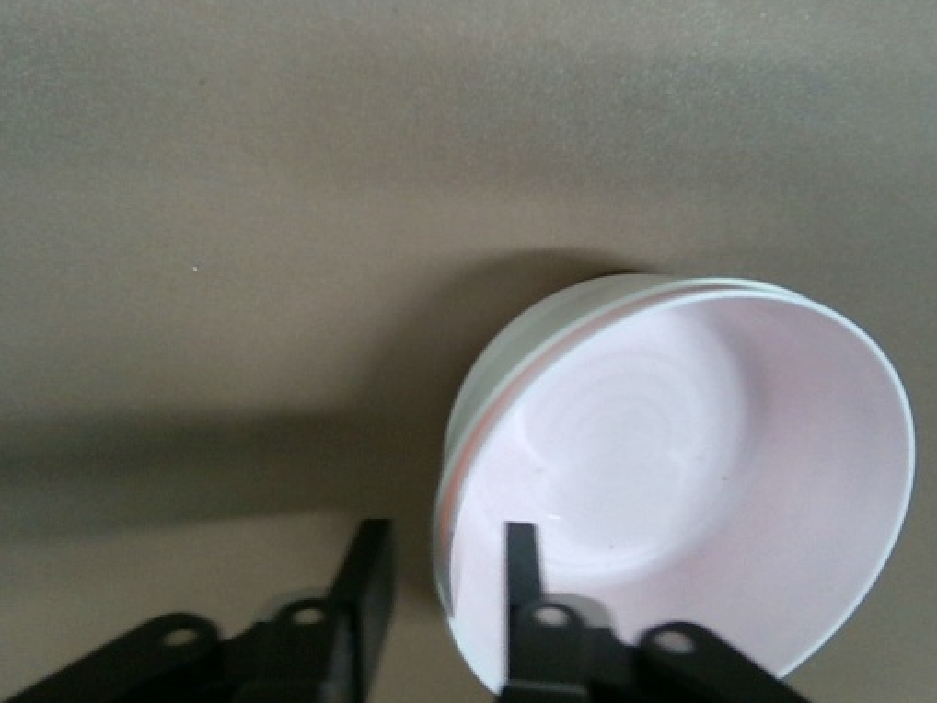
Q: Tell me the along-axis distance from the gripper's tips to the white bowl at <700, 442>. (Unit: metres)
A: About 0.031m.
Q: how much do i slide the jaws over and up or down so they're lined up on the white bowl at <700, 442>
(Unit: metres)
A: Shift it 0.067m to the right and 0.027m up.
